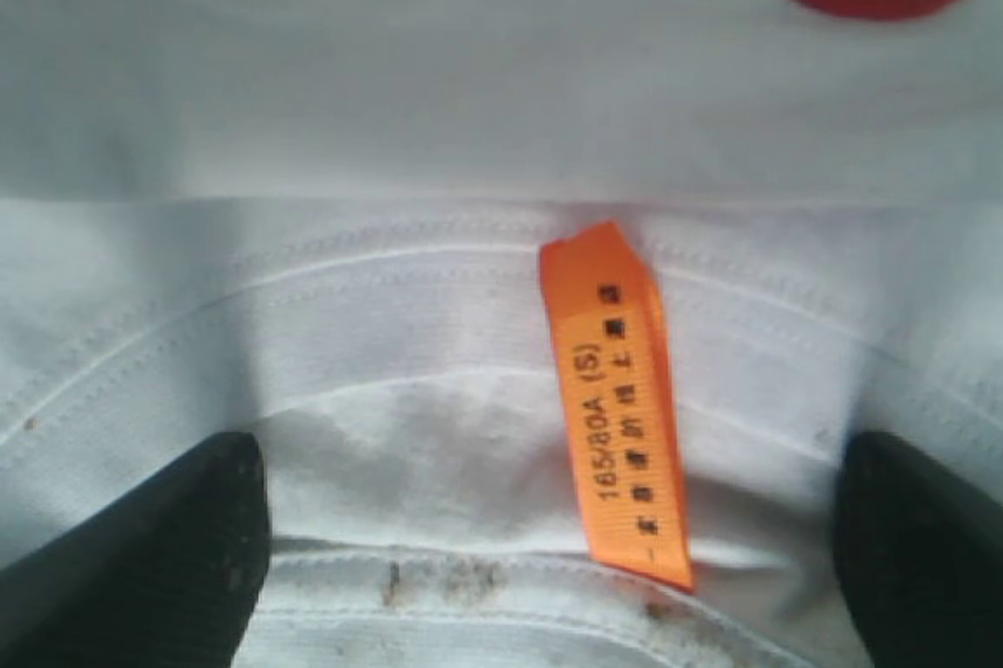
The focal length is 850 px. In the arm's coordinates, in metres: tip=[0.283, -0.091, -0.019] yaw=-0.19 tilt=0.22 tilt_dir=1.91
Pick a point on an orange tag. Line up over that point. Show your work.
Orange tag: at (615, 399)
Where the gripper would land: (550, 486)
Gap right in the picture ≈ 0.008 m
Gap up in the picture ≈ 0.017 m
Picture right, in the arm's axes = (cos(yaw), sin(yaw)) = (cos(-0.19), sin(-0.19)) = (0.982, -0.189)
Picture up, in the arm's axes = (-sin(yaw), cos(yaw)) = (0.189, 0.982)
Move = gap right * picture right + gap up * picture up = 0.008 * (0.982, -0.189) + 0.017 * (0.189, 0.982) = (0.011, 0.015) m
Goal = tip + move = (0.283, -0.091) + (0.011, 0.015) = (0.294, -0.076) m
Length of the move = sqrt(0.011^2 + 0.015^2) = 0.019 m
Lined up before moving (within 0.02 m)? 0.019 < 0.02, so yes
